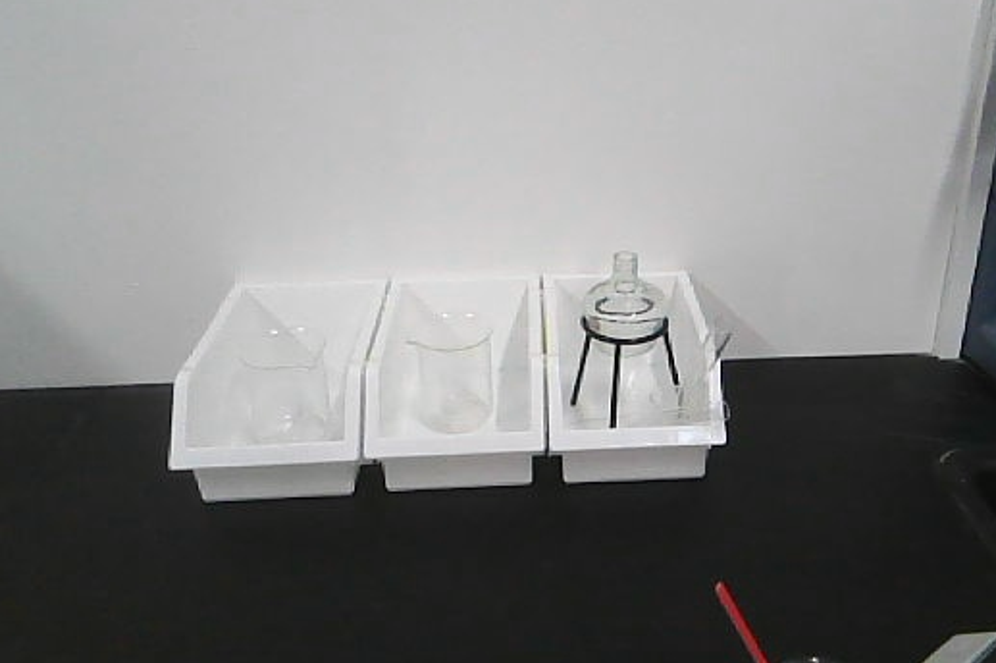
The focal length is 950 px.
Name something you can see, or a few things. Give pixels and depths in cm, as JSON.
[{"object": "small glass beaker right bin", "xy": [702, 374], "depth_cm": 83.8}, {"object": "round glass flask", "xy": [615, 307], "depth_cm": 88.8}]
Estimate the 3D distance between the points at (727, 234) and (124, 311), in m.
0.635
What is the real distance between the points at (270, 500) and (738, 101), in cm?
57.9
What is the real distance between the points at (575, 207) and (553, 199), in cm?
2.4
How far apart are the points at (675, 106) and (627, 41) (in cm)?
8.0
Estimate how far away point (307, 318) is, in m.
0.985
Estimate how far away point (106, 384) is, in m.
1.014
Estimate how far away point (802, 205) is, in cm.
98.8
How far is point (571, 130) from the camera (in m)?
0.943
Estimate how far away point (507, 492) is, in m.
0.848
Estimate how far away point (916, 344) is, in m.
1.075
